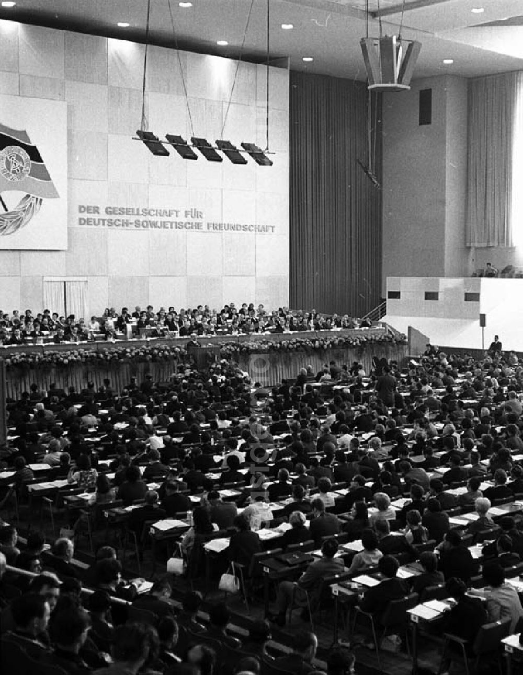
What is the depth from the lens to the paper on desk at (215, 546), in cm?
910.9
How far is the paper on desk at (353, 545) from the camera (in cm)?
893.0
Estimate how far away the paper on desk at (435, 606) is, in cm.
742.2
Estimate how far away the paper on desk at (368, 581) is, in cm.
800.0
